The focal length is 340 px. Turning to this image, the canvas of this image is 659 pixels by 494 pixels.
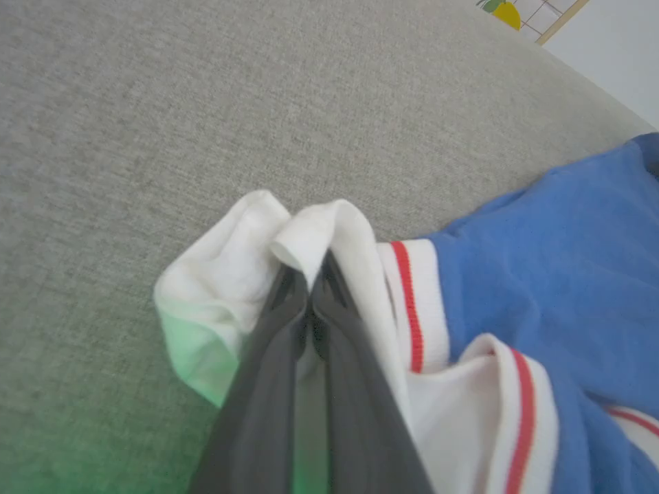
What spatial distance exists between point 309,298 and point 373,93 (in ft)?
0.326

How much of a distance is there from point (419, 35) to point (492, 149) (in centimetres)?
7.4

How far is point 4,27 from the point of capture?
0.088 meters

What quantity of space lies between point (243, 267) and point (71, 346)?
0.044m

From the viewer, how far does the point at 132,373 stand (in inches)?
2.93

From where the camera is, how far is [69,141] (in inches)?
3.33

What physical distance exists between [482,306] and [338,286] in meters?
0.054

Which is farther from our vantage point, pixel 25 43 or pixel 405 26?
pixel 405 26

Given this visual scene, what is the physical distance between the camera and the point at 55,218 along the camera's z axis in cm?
7.7

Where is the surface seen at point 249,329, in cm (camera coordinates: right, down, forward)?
(-1.9, 2.0, 8.0)

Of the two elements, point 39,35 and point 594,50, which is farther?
point 594,50

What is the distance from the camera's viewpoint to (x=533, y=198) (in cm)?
14.9

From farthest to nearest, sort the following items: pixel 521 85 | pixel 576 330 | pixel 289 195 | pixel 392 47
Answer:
1. pixel 521 85
2. pixel 392 47
3. pixel 576 330
4. pixel 289 195

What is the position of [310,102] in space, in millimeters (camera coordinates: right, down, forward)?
(-7, -55, 125)

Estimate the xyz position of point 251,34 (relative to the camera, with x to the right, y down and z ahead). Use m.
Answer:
(-0.031, -0.085, 0.126)

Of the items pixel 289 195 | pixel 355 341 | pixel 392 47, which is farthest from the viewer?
pixel 392 47

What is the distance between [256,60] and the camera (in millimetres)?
122

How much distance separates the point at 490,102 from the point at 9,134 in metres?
0.200

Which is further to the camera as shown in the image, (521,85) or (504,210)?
(521,85)

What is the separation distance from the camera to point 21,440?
62 millimetres

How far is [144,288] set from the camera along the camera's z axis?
81 mm

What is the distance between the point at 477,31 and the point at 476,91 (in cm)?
6.6

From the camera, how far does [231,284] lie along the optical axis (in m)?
0.086
